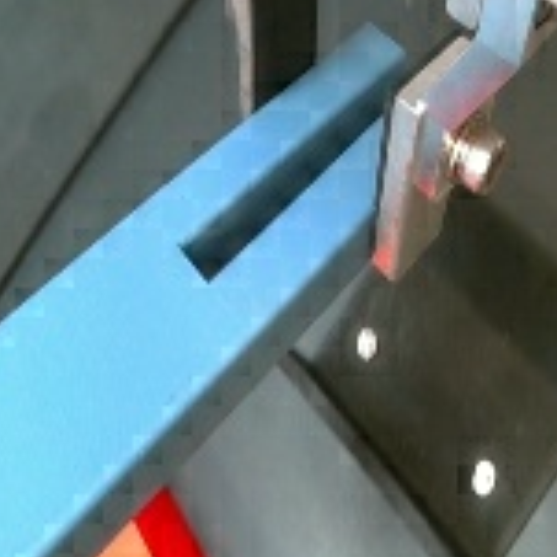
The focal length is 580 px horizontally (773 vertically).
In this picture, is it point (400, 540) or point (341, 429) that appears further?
point (400, 540)

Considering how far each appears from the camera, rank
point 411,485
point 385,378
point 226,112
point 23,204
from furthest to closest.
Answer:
1. point 23,204
2. point 226,112
3. point 385,378
4. point 411,485

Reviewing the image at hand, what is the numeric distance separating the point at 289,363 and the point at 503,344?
107mm

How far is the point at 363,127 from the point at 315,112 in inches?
0.73

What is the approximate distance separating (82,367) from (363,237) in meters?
0.070

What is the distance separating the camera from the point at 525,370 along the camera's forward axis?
0.888 ft

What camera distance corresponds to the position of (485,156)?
4.52 inches

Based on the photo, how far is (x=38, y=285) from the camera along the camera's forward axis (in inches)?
16.18

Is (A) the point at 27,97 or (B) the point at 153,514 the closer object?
(B) the point at 153,514

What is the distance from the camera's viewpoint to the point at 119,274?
5.28 inches

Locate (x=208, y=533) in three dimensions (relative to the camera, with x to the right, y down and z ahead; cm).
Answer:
(-3.9, 10.6, 32.1)

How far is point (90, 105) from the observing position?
0.407 metres

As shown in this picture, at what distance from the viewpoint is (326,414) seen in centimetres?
25.0

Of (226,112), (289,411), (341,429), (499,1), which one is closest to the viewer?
(499,1)

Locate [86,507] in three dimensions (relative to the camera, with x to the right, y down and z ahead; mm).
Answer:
(-36, 32, 108)

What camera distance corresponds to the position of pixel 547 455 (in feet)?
0.849

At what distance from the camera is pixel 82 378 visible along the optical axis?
121mm

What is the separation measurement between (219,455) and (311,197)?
8.22 inches

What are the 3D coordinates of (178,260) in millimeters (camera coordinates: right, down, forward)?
(-23, -3, 136)

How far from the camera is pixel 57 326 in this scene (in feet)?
0.415

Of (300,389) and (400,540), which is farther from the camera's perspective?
(400,540)

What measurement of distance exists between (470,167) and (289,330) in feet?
0.163

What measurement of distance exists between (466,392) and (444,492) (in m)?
0.038
